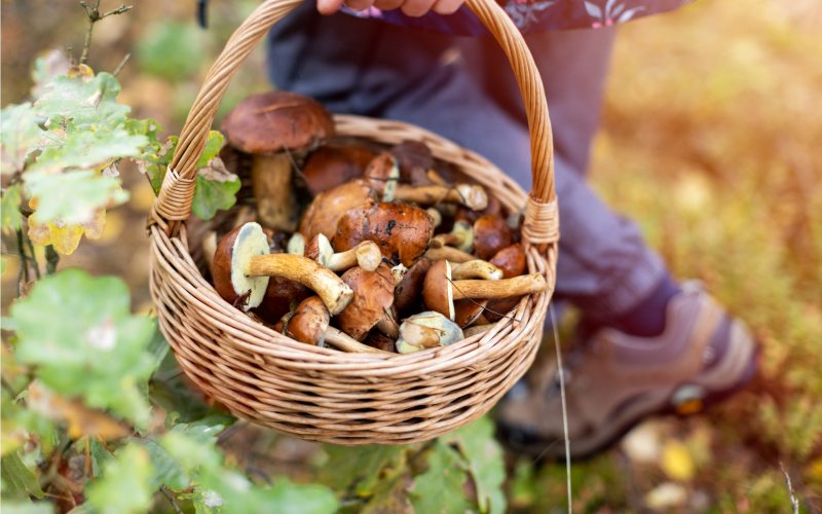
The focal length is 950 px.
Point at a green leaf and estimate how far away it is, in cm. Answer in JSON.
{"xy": [87, 341], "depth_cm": 48.6}
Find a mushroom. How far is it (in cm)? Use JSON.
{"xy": [276, 148], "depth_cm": 72.3}
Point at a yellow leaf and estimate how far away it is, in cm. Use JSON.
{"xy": [74, 414], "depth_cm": 49.2}
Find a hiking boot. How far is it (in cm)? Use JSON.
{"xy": [632, 380], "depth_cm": 100.3}
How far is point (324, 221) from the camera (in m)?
0.711
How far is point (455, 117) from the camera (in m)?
0.902
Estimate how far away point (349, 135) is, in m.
0.818
